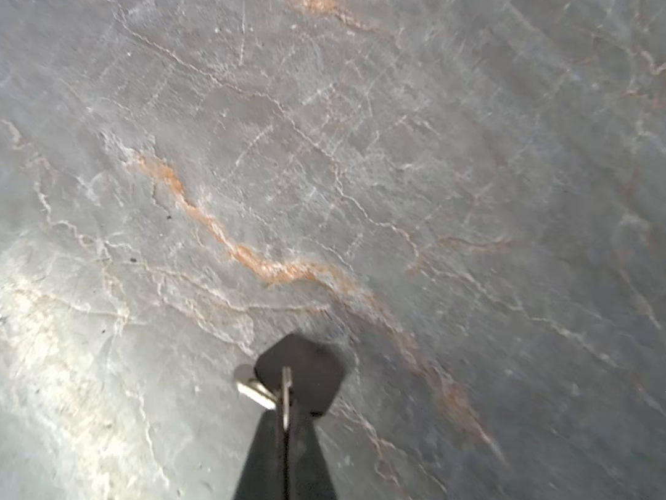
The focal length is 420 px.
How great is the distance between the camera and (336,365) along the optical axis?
0.541ft

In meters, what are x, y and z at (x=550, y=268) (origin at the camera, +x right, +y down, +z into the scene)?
(0.085, 0.006, 0.180)

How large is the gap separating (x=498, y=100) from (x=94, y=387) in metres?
0.197

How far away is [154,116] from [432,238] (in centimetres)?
12.5

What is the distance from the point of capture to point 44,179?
0.155m

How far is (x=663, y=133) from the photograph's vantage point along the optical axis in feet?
0.630

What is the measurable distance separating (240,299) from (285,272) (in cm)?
2.0

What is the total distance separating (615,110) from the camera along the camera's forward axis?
190mm

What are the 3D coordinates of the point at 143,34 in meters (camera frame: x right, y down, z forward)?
(-0.084, -0.089, 0.166)

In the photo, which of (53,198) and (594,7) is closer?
(53,198)

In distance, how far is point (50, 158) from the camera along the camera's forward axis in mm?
156

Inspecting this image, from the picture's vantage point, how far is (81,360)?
152 mm

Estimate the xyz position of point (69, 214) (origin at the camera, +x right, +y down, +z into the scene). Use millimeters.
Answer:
(-107, -13, 155)

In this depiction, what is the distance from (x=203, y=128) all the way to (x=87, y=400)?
108mm

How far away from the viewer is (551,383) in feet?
0.576

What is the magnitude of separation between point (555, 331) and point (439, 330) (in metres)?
0.045

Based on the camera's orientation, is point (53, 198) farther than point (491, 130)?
No

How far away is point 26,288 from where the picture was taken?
0.496 feet

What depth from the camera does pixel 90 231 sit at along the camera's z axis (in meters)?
0.156

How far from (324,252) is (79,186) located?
0.340ft
